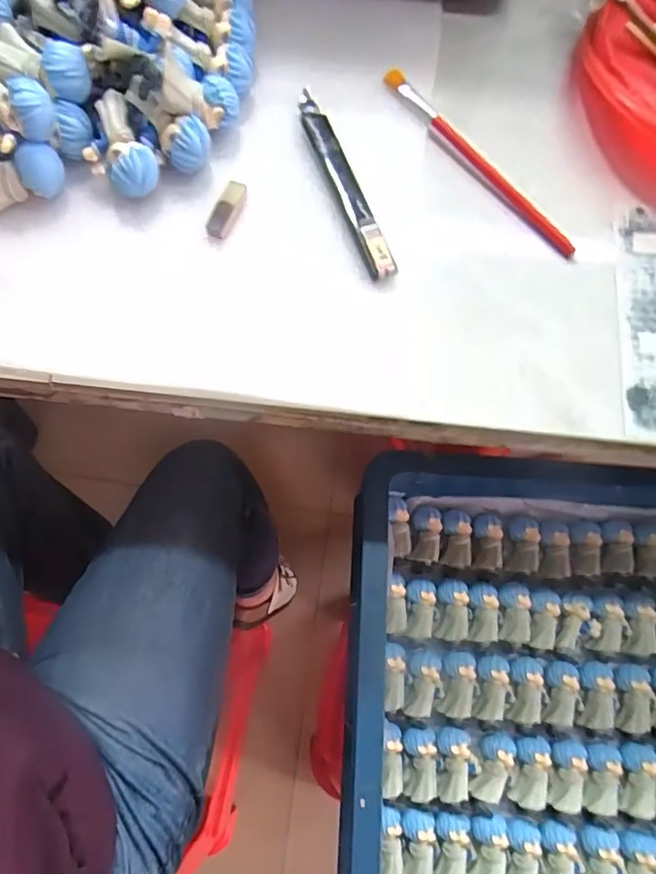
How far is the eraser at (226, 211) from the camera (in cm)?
30.9
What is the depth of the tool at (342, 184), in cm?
31.5
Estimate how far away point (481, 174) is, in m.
0.32
